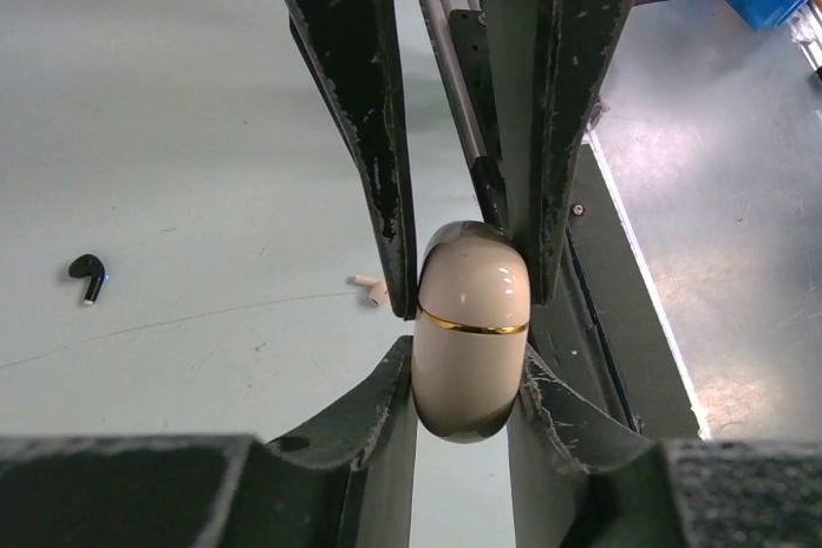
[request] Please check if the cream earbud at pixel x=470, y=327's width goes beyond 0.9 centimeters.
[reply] yes
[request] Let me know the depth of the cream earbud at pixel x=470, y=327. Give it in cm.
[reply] 9.3 centimeters
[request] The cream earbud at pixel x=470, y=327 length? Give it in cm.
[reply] 4.4 centimeters
